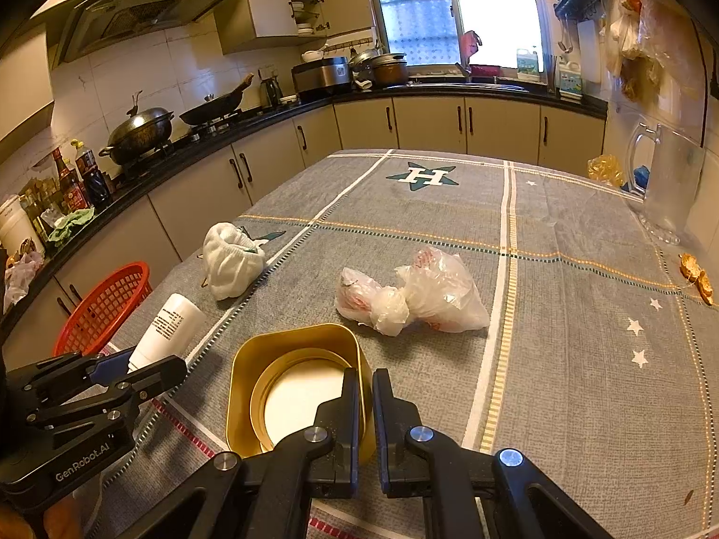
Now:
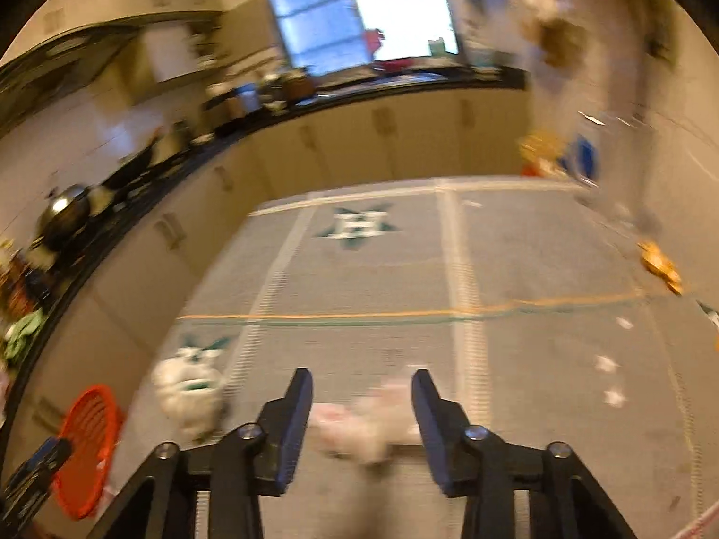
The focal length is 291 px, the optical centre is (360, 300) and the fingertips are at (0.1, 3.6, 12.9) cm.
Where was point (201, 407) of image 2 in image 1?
[243, 266]
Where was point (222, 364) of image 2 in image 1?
[270, 249]
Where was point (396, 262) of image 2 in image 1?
[453, 205]
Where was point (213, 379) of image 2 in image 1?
[260, 250]
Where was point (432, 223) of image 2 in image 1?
[493, 187]
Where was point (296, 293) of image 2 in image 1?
[355, 210]
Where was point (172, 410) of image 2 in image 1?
[213, 262]
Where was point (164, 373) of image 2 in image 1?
[217, 230]
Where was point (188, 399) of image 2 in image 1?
[232, 254]
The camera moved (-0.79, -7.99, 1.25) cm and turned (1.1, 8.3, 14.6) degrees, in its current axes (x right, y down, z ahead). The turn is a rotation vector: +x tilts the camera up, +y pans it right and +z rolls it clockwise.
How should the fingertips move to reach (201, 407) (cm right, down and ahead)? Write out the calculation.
In image 1: (243, 266)
Lens distortion: too large to triangulate
Depth by eye ~ 19.5 cm
Right of the camera ~ -12.6 cm
Down from the camera ~ 8.5 cm
From the fingertips = (right, down, depth) - fingertips = (-12.6, 8.5, 19.5) - (0.1, 3.6, 12.9) = (-12.7, 4.9, 6.6) cm
Is that point where the fingertips would close? no
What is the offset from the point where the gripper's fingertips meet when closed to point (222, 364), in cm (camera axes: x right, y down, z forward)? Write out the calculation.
In image 1: (270, 249)
Lens distortion: too large to triangulate
Depth by eye ~ 26.2 cm
Right of the camera ~ -13.8 cm
Down from the camera ~ 6.4 cm
From the fingertips = (right, down, depth) - fingertips = (-13.8, 6.4, 26.2) - (0.1, 3.6, 12.9) = (-13.9, 2.8, 13.3) cm
Is that point where the fingertips would close? no
